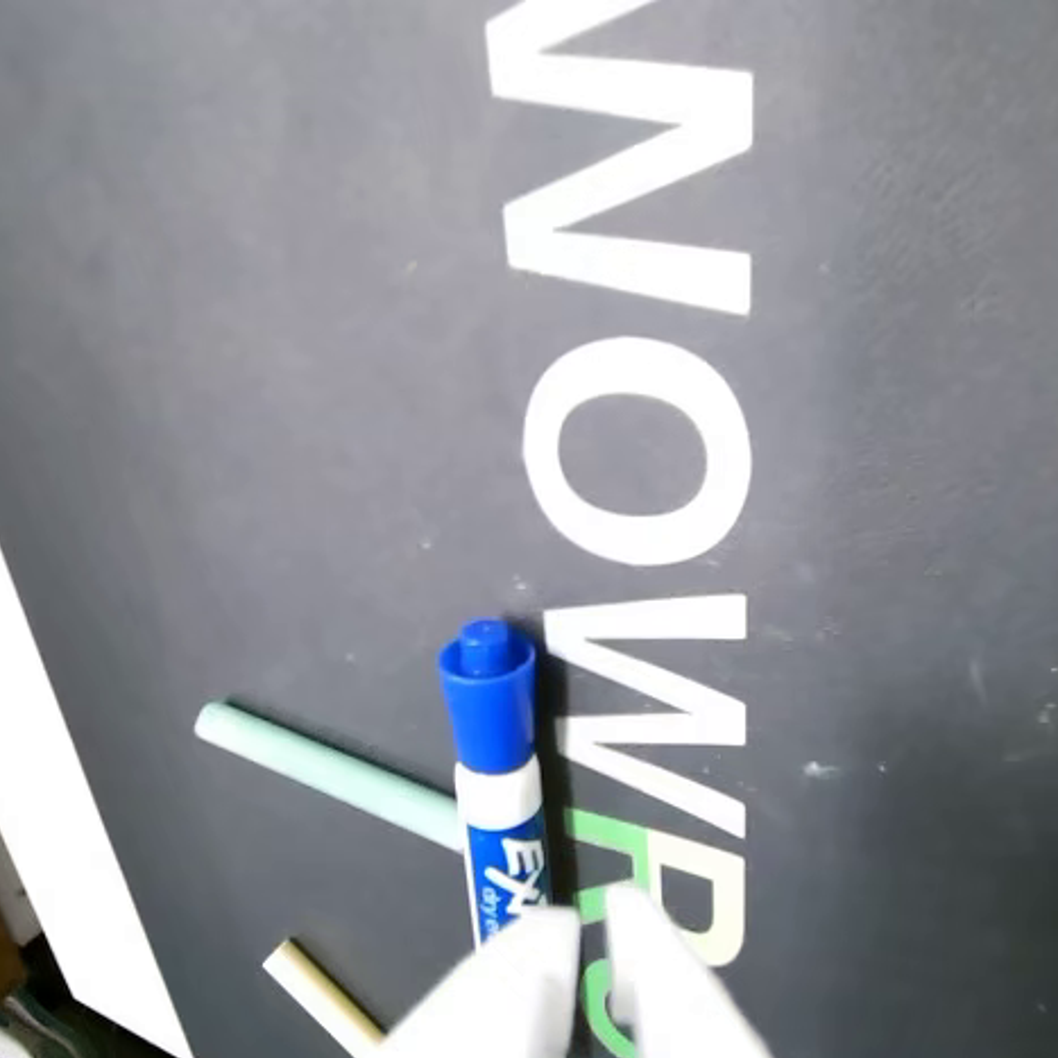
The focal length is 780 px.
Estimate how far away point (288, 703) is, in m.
0.197
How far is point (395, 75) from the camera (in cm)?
12.4
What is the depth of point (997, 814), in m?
0.125
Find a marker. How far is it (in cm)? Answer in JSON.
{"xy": [488, 667], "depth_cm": 14.5}
